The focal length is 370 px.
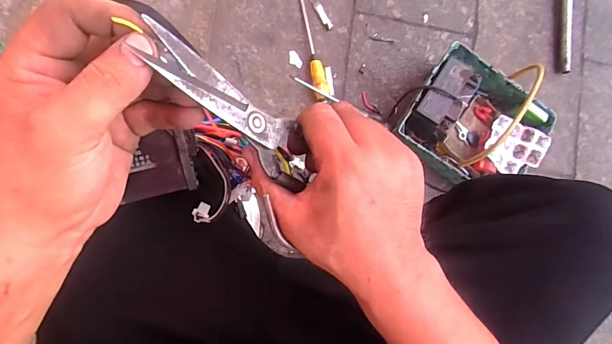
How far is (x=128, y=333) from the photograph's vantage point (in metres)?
0.366

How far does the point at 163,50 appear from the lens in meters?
0.206

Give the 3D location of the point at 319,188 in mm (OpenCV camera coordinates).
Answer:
(9, 11, 248)

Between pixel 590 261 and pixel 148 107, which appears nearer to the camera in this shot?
pixel 148 107

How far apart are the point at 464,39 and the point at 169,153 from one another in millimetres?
844

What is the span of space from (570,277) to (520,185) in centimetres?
10.4

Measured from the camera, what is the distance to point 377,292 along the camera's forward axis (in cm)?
25.7

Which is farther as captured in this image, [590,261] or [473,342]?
[590,261]

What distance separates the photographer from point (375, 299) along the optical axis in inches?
10.25

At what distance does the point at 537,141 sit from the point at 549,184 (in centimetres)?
47.8

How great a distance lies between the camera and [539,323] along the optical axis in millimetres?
407

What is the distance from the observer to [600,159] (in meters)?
0.973

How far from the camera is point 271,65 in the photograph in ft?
2.712

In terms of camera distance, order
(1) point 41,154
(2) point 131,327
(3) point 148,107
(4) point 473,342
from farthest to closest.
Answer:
(2) point 131,327
(4) point 473,342
(3) point 148,107
(1) point 41,154

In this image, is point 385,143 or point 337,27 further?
point 337,27

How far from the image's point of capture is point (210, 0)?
81.0cm

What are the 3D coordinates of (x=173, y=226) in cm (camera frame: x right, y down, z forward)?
(-13.7, 5.6, 38.6)

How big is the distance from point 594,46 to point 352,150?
106.6 centimetres

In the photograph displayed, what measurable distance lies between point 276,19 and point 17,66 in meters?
0.714

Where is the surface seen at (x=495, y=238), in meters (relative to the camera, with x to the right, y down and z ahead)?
(0.225, 0.079, 0.443)

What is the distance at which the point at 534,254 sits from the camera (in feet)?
1.333

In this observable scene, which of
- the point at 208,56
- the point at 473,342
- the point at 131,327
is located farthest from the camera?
the point at 208,56

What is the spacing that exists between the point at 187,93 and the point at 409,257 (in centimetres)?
18.2
